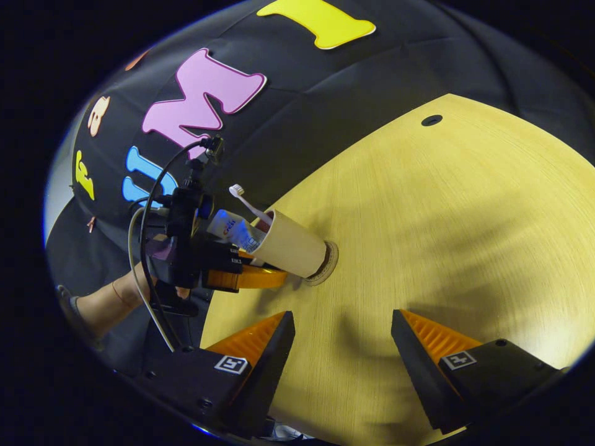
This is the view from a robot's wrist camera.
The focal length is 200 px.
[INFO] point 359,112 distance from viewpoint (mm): 439
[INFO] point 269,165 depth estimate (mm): 594
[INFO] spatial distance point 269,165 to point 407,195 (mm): 452
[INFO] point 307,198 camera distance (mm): 521
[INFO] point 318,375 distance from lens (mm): 169
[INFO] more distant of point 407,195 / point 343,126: point 343,126
